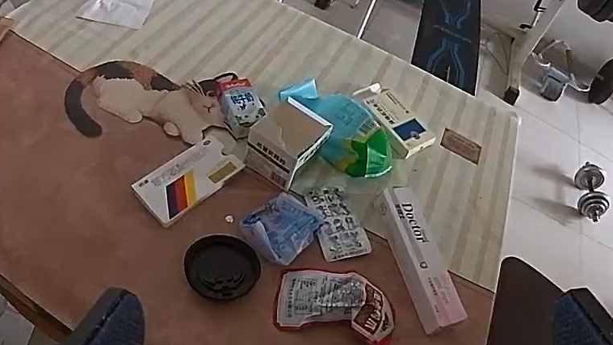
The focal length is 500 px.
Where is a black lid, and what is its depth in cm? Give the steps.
Pixel: (221, 267)
Opposite edges: (183, 269), (262, 269)
Apparent size = 262 - 183 = 79 px
True size ≈ 9.5 cm
Distance = focal length × true size / apparent size = 500 × 9.5 / 79 = 60.1 cm
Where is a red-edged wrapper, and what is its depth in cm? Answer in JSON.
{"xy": [334, 300], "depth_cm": 57.7}
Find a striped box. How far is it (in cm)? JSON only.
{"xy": [185, 183], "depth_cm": 63.5}
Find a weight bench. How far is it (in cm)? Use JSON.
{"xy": [448, 27], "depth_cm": 201.7}
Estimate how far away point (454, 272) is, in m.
0.68
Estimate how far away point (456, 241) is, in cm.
70.9
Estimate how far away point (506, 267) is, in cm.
106.7
